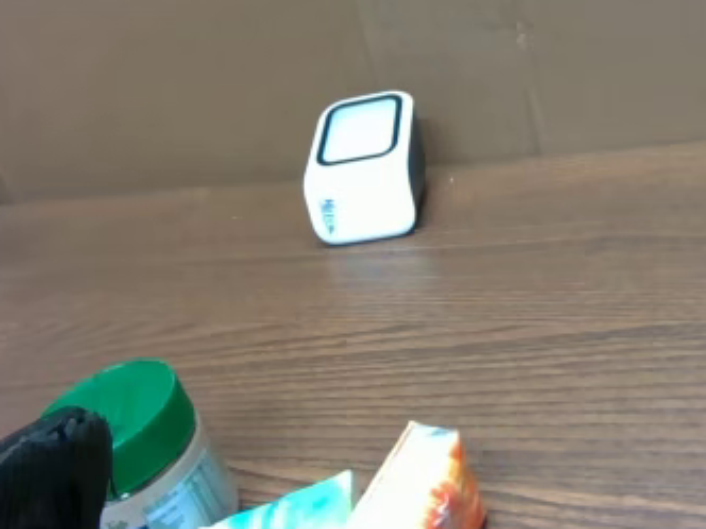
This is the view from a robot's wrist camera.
Suppose the picture is rotated 180 degrees. Which side of the gripper would the jar at (173, 489) then be on, left or right?
Answer: right
Pulling the jar at (173, 489) to centre it in the picture: is the trailing edge its left or right side?
Answer: left
